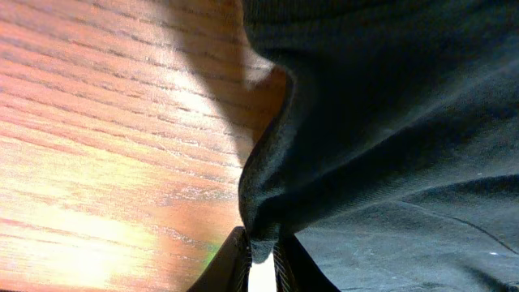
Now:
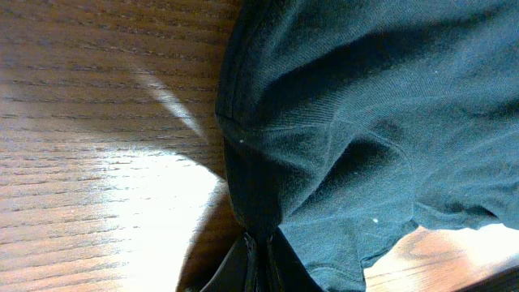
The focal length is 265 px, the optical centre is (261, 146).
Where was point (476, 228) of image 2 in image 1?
out of view
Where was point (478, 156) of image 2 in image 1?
out of view
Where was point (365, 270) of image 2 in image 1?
out of view
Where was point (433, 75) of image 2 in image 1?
out of view
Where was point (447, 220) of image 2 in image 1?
out of view
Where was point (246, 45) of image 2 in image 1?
moved
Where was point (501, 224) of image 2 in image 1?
out of view
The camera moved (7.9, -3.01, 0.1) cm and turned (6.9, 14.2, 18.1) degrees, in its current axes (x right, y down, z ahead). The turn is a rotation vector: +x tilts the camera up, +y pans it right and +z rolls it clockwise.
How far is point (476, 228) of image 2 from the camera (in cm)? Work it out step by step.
Same point in image 1: out of view, so can't triangulate
Estimated depth ≈ 22.8 cm
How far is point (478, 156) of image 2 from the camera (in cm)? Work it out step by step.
Same point in image 1: out of view, so can't triangulate
Estimated depth ≈ 16.1 cm
